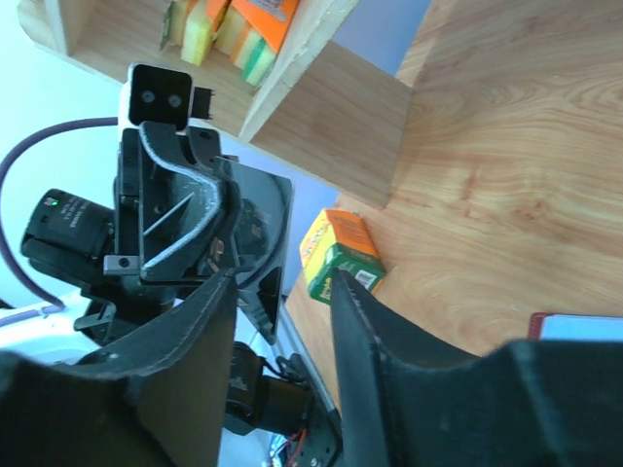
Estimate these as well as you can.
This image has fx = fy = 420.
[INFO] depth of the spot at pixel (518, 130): 39.7 centimetres.
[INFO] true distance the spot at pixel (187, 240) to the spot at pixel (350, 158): 39.5 centimetres.
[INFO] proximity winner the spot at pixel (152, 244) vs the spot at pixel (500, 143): The spot at pixel (152, 244).
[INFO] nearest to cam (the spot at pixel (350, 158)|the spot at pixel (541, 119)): The spot at pixel (541, 119).
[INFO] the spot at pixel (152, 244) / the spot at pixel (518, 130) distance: 34.3 centimetres.
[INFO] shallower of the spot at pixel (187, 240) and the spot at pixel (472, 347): The spot at pixel (187, 240).
